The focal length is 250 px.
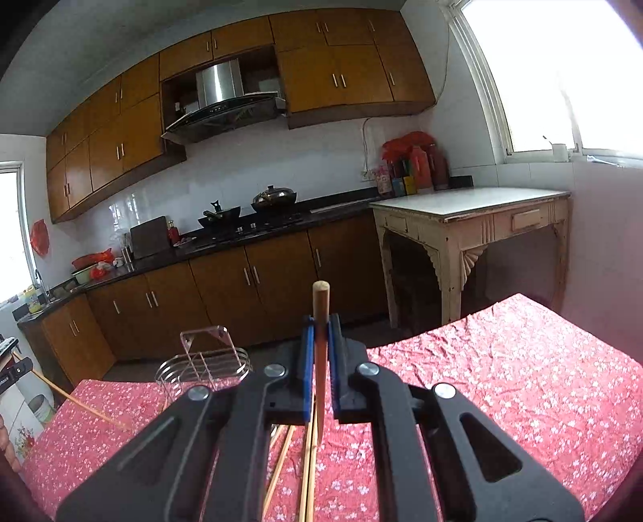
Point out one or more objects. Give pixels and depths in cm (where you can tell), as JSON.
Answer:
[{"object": "cream side table", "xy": [474, 213], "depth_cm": 60.8}, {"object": "holder", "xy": [203, 368]}]

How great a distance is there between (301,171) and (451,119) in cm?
122.5

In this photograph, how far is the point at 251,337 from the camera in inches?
60.26

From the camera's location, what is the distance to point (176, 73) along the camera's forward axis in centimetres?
117.6

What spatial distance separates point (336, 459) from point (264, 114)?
192.2 centimetres

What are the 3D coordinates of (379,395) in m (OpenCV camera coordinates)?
(0.018, 0.040, 0.065)

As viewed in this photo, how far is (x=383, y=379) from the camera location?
0.072m

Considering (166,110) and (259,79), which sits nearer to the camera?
(166,110)

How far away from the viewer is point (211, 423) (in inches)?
2.36

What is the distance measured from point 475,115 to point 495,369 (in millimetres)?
1537

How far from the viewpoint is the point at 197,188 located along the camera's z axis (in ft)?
5.816

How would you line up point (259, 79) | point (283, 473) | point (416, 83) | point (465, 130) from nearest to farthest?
point (283, 473) < point (465, 130) < point (416, 83) < point (259, 79)

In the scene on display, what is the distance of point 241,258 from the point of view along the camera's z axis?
1387 millimetres

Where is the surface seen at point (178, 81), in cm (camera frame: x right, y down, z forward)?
(-108.7, -138.6, 127.2)

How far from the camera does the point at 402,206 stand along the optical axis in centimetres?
92.6

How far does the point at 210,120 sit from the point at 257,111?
339 mm

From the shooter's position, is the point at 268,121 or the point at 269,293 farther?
the point at 268,121

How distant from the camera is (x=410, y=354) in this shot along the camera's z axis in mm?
401
